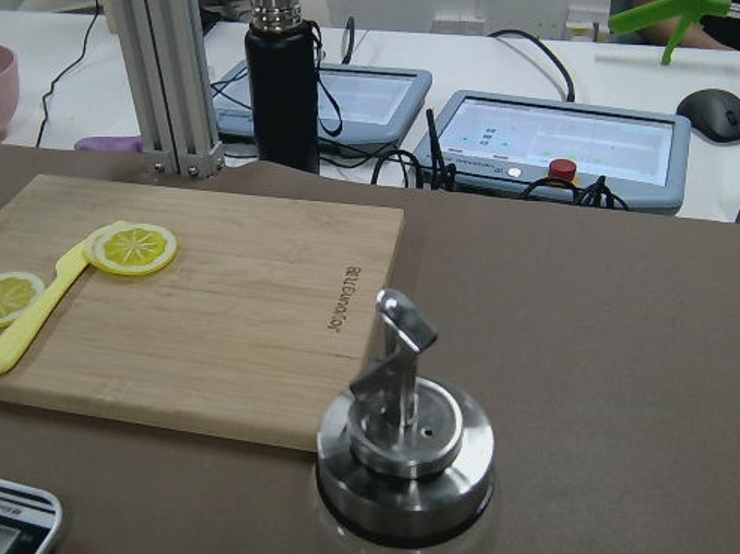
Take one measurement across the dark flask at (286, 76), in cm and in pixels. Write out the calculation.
True span ≈ 6.8 cm
Endpoints: (250, 79), (316, 75)
Span in the image = √((316 − 250)² + (79 − 75)²) = 66 px
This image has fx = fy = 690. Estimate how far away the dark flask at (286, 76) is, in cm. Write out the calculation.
Depth = focal length × true span / span in the image = 690 × 6.8 / 66 = 71.1 cm
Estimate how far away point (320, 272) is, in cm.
49.8
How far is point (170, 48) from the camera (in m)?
0.559
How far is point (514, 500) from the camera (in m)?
0.370
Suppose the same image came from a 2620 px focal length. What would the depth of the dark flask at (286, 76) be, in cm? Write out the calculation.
Depth = focal length × true span / span in the image = 2620 × 6.8 / 66 = 269.9 cm
